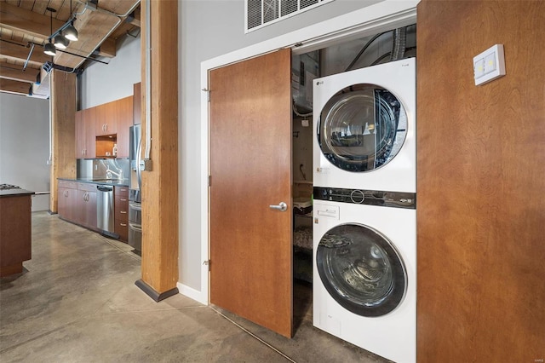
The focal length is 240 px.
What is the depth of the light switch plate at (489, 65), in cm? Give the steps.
Opposite edges: (503, 44), (475, 85)
Real size ≈ 18.1 cm
Size in the image = √((503 − 475)² + (85 − 44)²) = 50 px
Depth = focal length × real size ÷ size in the image = 240 × 18.1 ÷ 50 = 86.9 cm
